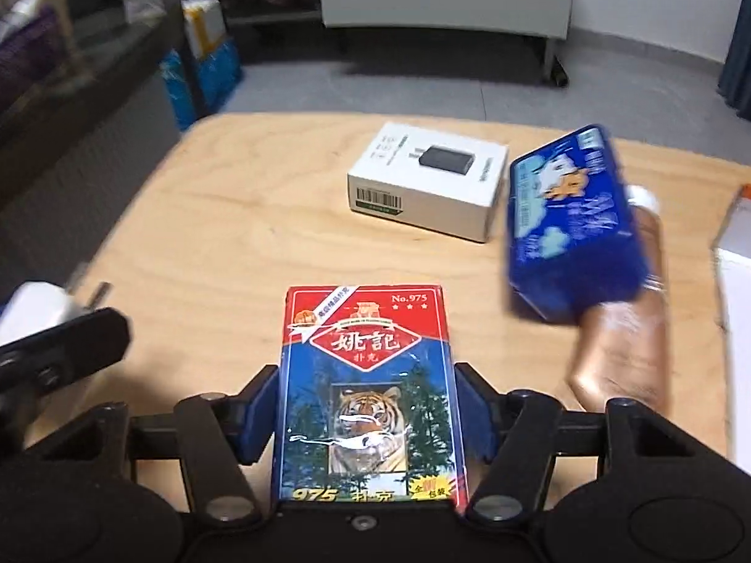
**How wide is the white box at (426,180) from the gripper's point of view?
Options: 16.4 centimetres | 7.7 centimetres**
7.7 centimetres

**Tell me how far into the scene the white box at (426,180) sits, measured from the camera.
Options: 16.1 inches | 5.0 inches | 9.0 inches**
9.0 inches

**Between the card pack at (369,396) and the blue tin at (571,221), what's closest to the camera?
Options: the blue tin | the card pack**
the card pack

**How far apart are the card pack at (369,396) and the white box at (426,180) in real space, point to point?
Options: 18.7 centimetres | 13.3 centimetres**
13.3 centimetres

